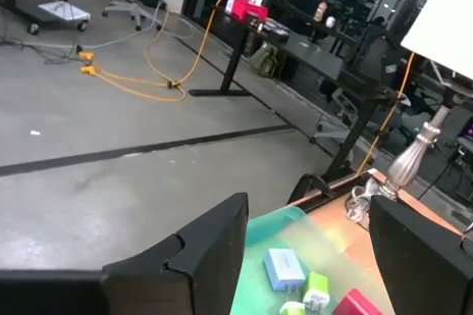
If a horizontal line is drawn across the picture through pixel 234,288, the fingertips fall above it.
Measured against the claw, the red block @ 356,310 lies right.
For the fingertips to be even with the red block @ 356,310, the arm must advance 9.6 in.
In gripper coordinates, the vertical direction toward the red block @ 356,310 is down.
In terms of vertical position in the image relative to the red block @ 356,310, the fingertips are further up.
